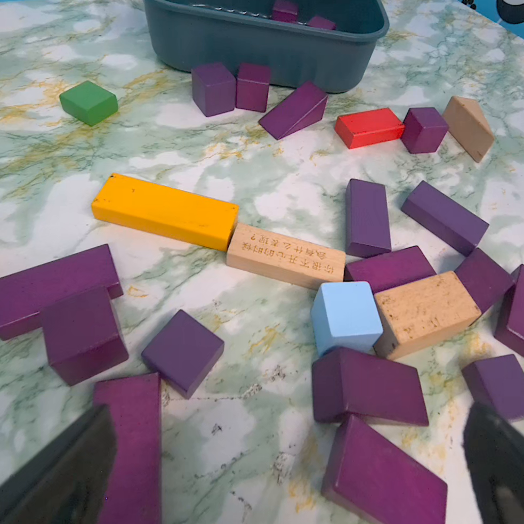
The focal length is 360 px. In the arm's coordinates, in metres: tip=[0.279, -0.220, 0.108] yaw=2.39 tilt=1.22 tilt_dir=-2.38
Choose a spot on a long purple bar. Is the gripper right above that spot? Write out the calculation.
Long purple bar: pixel (132, 462)
Going straight down, the gripper lands at: (248, 484)
Offset right in the picture: about -0.052 m
Offset up in the picture: about 0.004 m
Picture right, in the arm's axes = (cos(yaw), sin(yaw)) = (cos(2.39), sin(2.39)) = (-0.731, 0.683)
Picture up, in the arm's axes = (-sin(yaw), cos(yaw)) = (-0.683, -0.731)
Move = offset right * picture right + offset up * picture up = -0.052 * (-0.731, 0.683) + 0.004 * (-0.683, -0.731) = (0.035, -0.038) m
Goal = tip + move = (0.279, -0.220) + (0.035, -0.038) = (0.314, -0.258) m
Distance to move = sqrt(0.035^2 + (-0.038)^2) = 0.052 m
Lined up (within 0.02 m)? 0.052 >= 0.02, so no
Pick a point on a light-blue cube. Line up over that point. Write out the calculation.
Light-blue cube: pixel (345, 313)
Going straight down, the gripper lands at: (248, 484)
Offset right in the picture: about 0.045 m
Offset up in the picture: about 0.069 m
Picture right, in the arm's axes = (cos(yaw), sin(yaw)) = (cos(2.39), sin(2.39)) = (-0.731, 0.683)
Picture up, in the arm's axes = (-sin(yaw), cos(yaw)) = (-0.683, -0.731)
Move = offset right * picture right + offset up * picture up = 0.045 * (-0.731, 0.683) + 0.069 * (-0.683, -0.731) = (-0.080, -0.020) m
Goal = tip + move = (0.279, -0.220) + (-0.080, -0.020) = (0.199, -0.240) m
Distance to move = sqrt((-0.080)^2 + (-0.020)^2) = 0.082 m
Lined up before moving (within 0.02 m)? 0.082 >= 0.02, so no
